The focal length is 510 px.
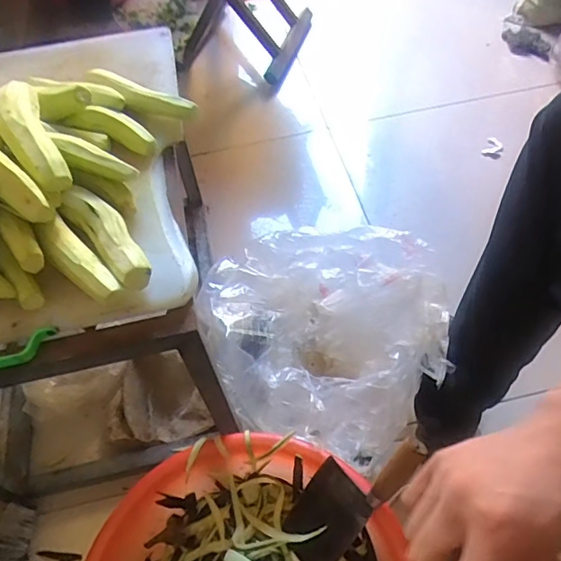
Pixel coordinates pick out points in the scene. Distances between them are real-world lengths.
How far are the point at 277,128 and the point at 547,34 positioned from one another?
789 millimetres

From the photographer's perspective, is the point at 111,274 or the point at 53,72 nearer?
the point at 111,274

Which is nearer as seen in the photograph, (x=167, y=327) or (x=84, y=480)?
(x=167, y=327)

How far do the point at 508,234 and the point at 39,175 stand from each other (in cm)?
53.8

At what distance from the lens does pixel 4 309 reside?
54.4 cm

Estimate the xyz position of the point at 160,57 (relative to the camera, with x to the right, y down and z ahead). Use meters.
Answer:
(-0.192, -0.357, 0.832)

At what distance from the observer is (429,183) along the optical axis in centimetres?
122.6

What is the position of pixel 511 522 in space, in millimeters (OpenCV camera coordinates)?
(130, 137, 282)

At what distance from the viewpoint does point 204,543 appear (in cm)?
72.3

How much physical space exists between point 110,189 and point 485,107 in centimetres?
106.6

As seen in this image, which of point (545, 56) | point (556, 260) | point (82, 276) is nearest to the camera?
point (82, 276)

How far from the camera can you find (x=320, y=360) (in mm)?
955

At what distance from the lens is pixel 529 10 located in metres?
1.470

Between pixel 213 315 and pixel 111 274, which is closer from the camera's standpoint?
pixel 111 274

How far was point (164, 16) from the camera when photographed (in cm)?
174.9

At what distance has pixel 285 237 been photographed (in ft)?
2.826

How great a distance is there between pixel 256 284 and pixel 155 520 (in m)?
0.389

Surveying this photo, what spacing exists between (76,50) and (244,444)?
0.679 m

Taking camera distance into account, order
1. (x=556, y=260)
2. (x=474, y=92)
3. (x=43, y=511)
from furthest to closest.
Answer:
(x=474, y=92), (x=43, y=511), (x=556, y=260)

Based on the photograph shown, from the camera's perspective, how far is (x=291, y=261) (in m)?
0.872

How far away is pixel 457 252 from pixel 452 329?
1.614 feet

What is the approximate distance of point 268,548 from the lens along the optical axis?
69.2cm

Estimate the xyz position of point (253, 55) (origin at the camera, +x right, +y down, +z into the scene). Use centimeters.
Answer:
(-8.5, -72.3, 166.9)
